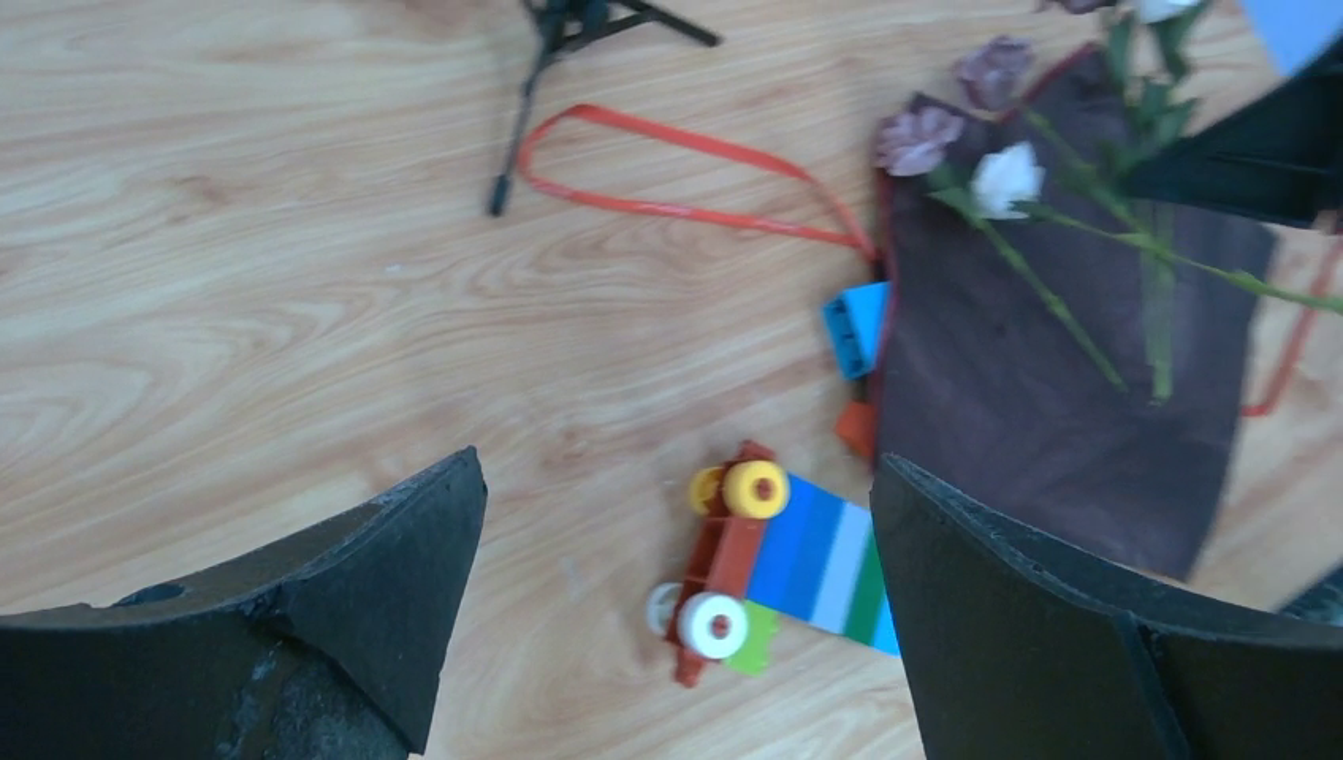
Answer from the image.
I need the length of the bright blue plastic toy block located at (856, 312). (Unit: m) 0.051 metres
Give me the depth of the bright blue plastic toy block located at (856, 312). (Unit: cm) 38.6 centimetres
